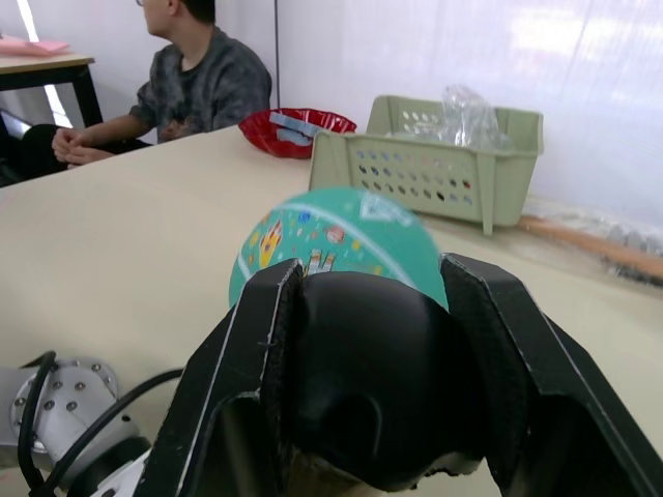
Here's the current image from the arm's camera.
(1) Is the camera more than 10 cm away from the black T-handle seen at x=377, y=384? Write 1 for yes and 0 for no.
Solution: 0
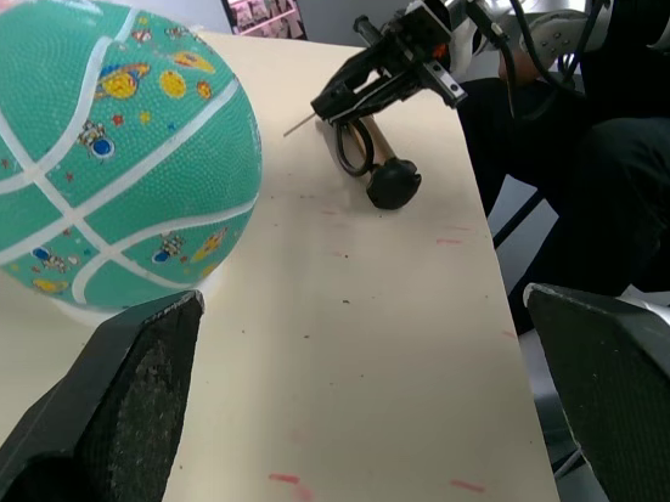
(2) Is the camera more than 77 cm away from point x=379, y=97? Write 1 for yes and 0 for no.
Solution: 0
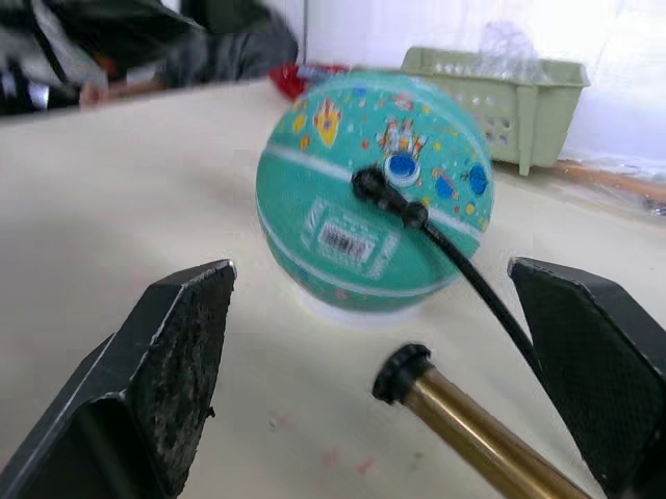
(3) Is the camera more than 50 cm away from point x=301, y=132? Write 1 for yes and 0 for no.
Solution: 0
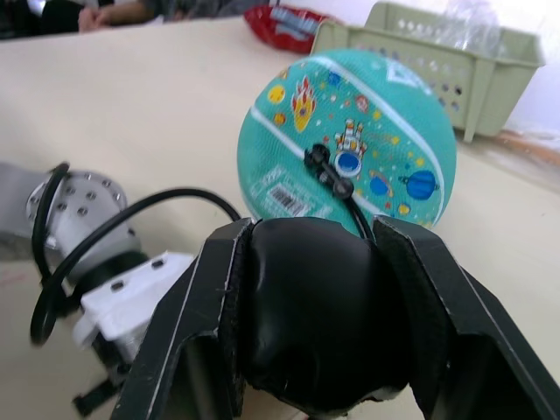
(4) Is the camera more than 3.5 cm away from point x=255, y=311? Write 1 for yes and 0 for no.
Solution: 1
